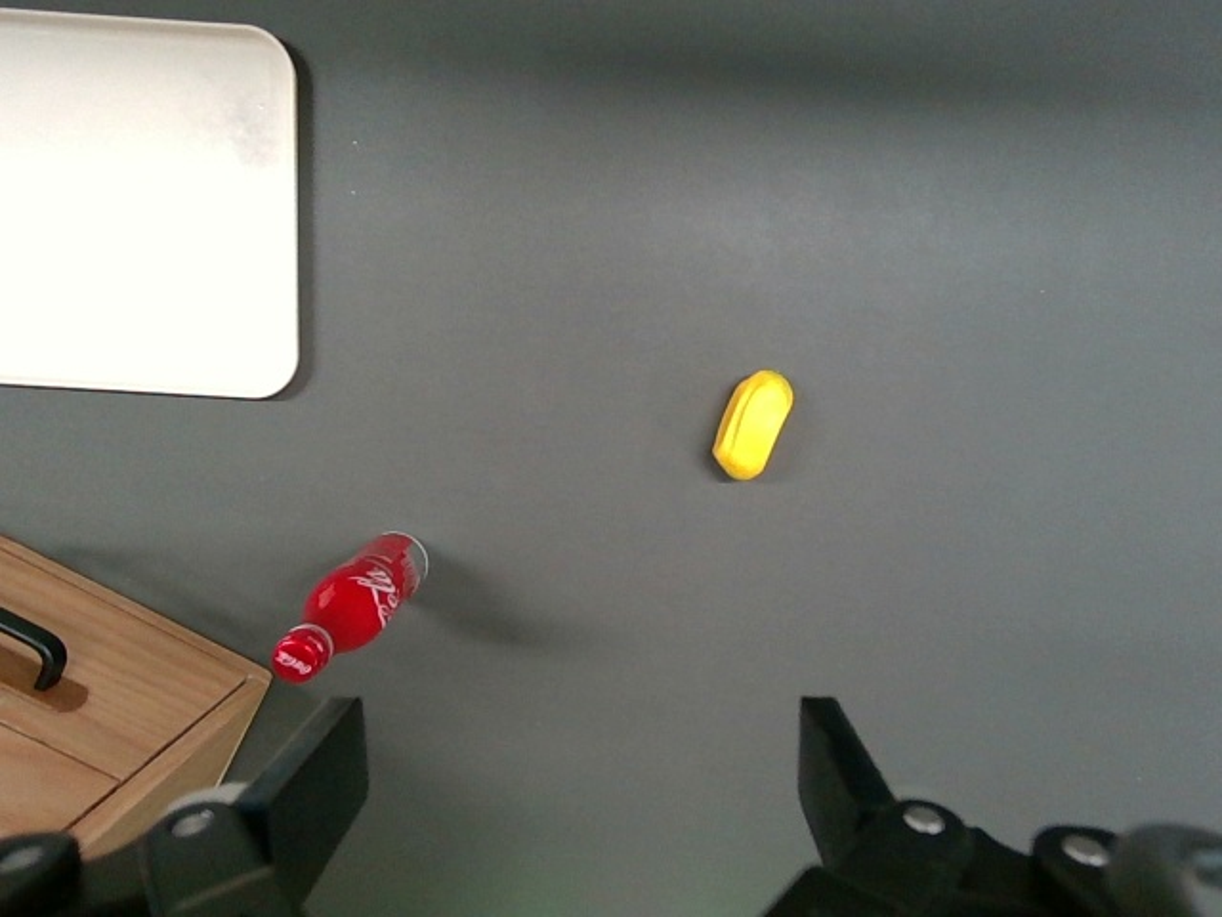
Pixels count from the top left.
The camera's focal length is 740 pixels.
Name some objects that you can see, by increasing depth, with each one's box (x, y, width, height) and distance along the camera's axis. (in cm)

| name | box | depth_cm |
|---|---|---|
| red plastic bottle | [273, 533, 155, 151] | 47.0 |
| wooden drawer box | [0, 537, 271, 319] | 50.0 |
| yellow toy | [712, 371, 82, 109] | 53.8 |
| white tray | [0, 10, 298, 387] | 55.0 |

